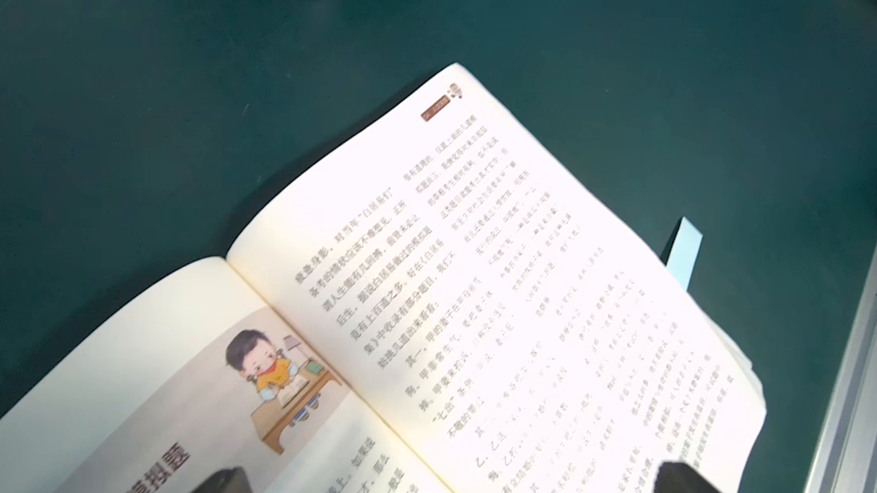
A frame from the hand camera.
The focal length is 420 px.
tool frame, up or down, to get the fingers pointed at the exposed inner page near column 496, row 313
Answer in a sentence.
To aim directly at the exposed inner page near column 496, row 313, the end effector must shift, in its own frame, down.

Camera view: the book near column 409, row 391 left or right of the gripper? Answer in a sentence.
The side of the gripper that the book near column 409, row 391 is on is the left.

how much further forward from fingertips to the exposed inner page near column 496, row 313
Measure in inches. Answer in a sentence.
The fingertips would come level with the exposed inner page near column 496, row 313 after a forward move of 3.8 inches.

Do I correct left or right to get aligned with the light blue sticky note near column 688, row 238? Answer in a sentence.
For alignment with the light blue sticky note near column 688, row 238, the direction of travel is right.

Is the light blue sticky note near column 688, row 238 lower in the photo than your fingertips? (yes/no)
No.

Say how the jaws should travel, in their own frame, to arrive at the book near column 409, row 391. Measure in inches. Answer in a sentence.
The fingertips will meet the book near column 409, row 391 after a gripper-frame move of 0.8 inches to the left, 2.2 inches down and 2.6 inches forward.

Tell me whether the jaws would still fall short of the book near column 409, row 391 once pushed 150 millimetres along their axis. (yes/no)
no

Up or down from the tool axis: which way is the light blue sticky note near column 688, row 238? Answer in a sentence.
In gripper coordinates, pointing straight at the light blue sticky note near column 688, row 238 requires the gripper to move down.

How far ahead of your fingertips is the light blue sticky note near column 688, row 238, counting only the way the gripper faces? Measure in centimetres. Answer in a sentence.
The forward distance from the fingertips along the gripper's axis to the light blue sticky note near column 688, row 238 is 17.0 centimetres.

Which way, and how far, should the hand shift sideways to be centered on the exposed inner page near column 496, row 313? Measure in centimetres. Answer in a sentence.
The lateral offset of the exposed inner page near column 496, row 313 from the gripper fingertips is 1.9 centimetres to the right.

